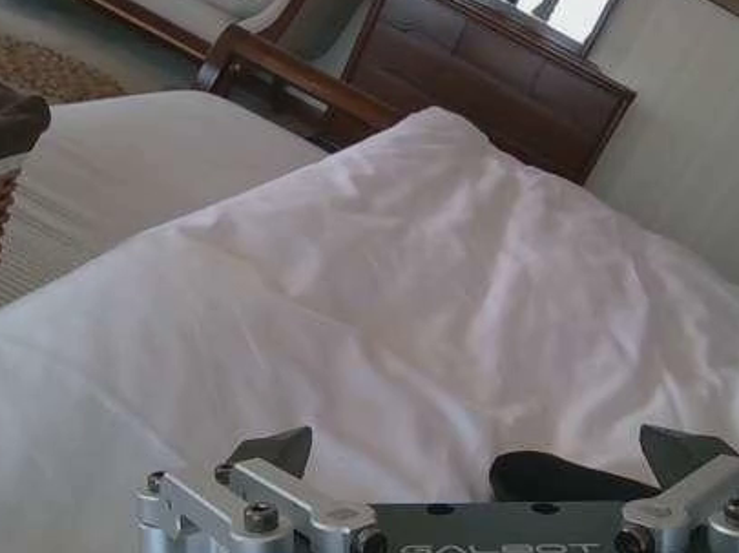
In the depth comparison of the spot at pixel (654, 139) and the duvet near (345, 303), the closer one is the duvet near (345, 303).
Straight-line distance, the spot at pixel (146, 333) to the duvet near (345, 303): 20.5 centimeters.
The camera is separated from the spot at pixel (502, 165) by 143.1 centimeters.
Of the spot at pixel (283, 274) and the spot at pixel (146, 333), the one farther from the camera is the spot at pixel (283, 274).
